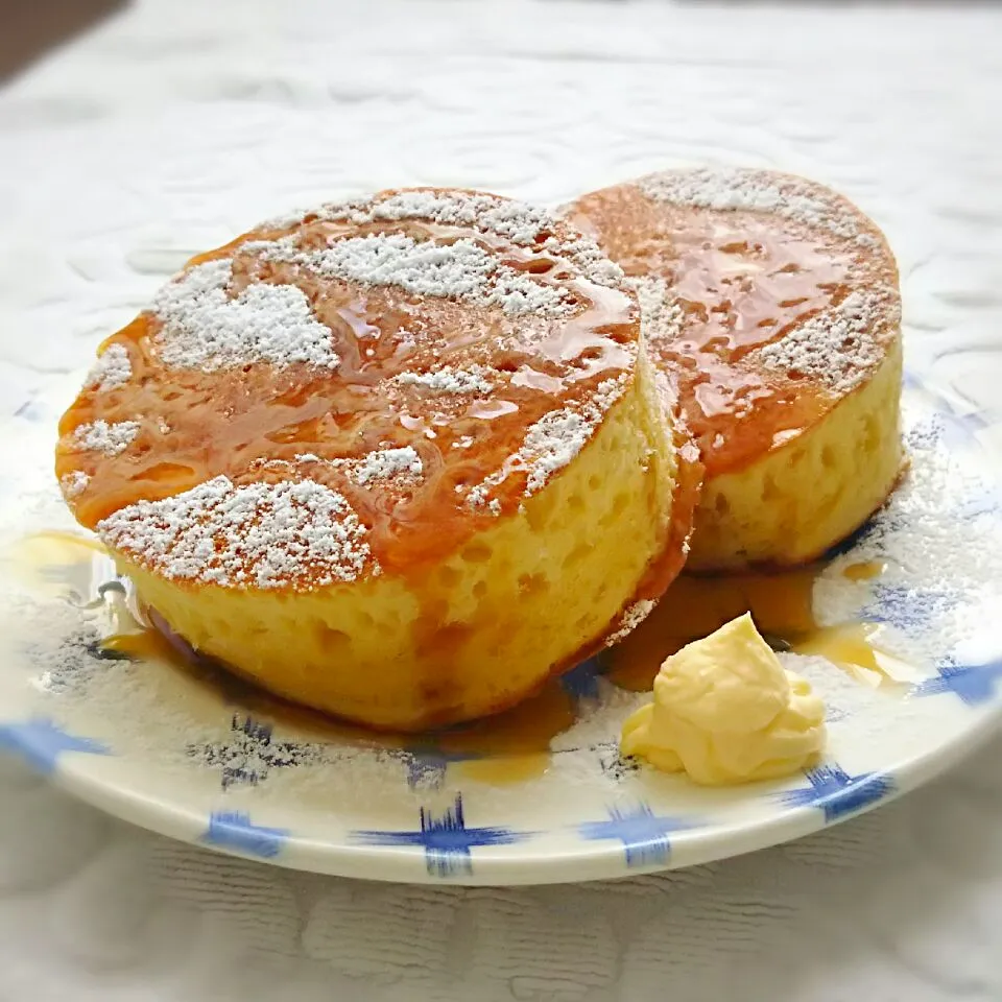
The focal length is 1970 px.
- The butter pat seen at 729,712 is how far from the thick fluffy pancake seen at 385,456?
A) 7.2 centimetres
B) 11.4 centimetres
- A)
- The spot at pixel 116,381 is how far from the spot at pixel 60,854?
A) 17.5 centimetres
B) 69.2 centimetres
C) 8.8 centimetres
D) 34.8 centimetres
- C)
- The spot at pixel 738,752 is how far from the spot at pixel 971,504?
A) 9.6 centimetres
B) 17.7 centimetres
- A)
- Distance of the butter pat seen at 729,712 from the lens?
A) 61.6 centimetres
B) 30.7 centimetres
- B)
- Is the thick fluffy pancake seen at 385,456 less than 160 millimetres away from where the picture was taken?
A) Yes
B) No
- B)
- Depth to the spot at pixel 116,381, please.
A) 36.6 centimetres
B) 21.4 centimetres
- A)
